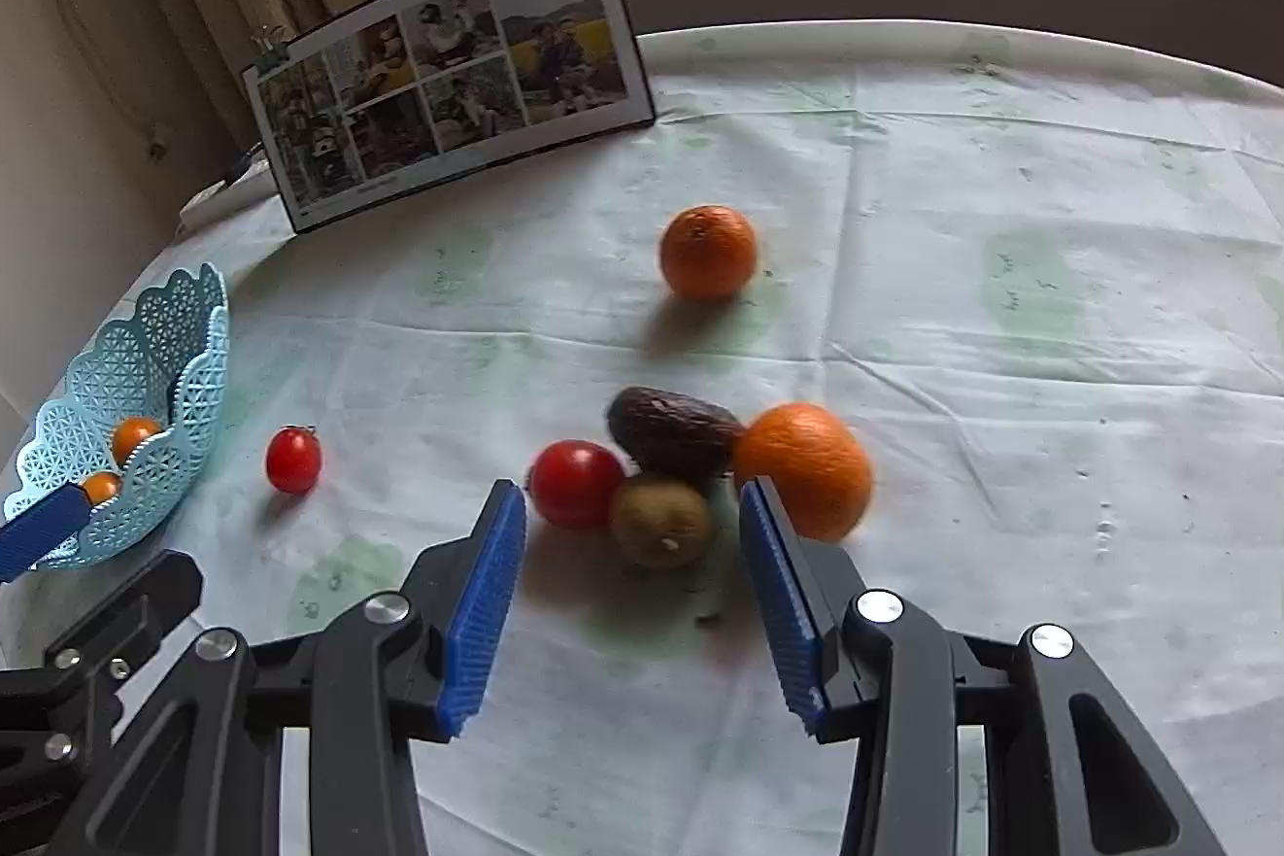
Operator: Could you tell me the width of the round brownish-green kiwi-like fruit at column 662, row 522?
Robot: 28 millimetres
Operator: Could you estimate how far the round brownish-green kiwi-like fruit at column 662, row 522 is from the camera?
Robot: 151 millimetres
Operator: Ranking the small red tomato at column 576, row 478 and the blue basket by distance from the camera, which comes out farther?
Robot: the blue basket
